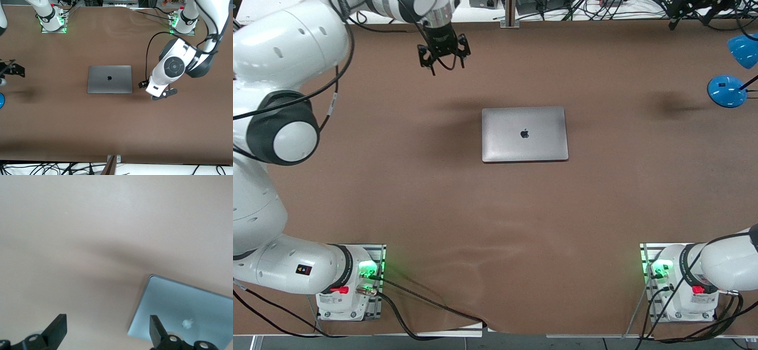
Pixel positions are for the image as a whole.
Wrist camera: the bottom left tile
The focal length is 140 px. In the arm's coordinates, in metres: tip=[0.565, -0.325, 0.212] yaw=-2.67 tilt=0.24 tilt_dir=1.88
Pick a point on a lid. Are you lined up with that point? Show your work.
Lid: pixel (203, 302)
Spot straight below the gripper: (116, 260)
Gap right in the image ≈ 0.243 m
Gap up in the image ≈ -0.123 m
Image right, in the arm's axes = (cos(yaw), sin(yaw)) = (cos(-2.67), sin(-2.67)) = (-0.891, -0.454)
Image up, in the arm's axes = (-sin(yaw), cos(yaw)) = (0.454, -0.891)
Move = gap right × image right + gap up × image up = 0.243 × (-0.891, -0.454) + (-0.123) × (0.454, -0.891) = (-0.272, -0.001) m
New position = tip + move = (0.565, -0.325) + (-0.272, -0.001) = (0.293, -0.326) m
Length of the move = √((-0.272)² + (-0.001)²) = 0.272 m
Lined up (within 0.02 m)? 0.272 ≥ 0.02, so no
